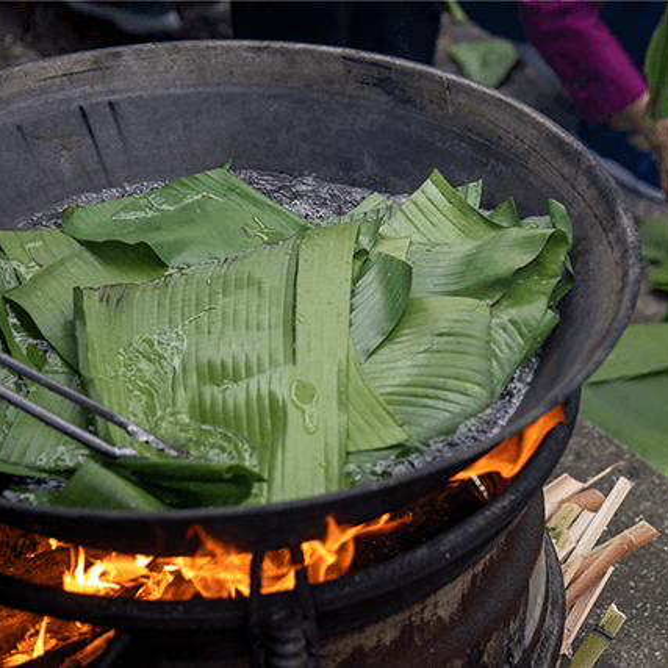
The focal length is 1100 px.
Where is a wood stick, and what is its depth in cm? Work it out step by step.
Pixel: (582, 612)
Edges: (562, 653), (612, 567)
Size in pixels = √((612 − 562)² + (653 − 567)²) = 99 px
Real size ≈ 10.0 cm
Distance = focal length × real size / size in pixels = 1100 × 10.0 / 99 = 111.1 cm
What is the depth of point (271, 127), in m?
1.033
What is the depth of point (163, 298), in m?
0.850
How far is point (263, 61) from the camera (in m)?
1.011
